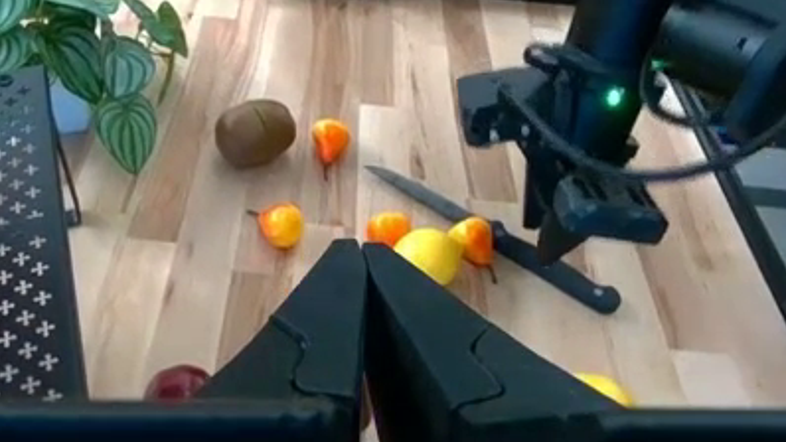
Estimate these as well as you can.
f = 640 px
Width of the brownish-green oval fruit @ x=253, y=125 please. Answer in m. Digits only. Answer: 0.064
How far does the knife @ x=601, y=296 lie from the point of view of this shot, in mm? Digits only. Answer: 455
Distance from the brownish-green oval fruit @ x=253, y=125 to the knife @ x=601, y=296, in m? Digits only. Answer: 0.287
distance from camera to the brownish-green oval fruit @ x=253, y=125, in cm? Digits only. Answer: 50.7
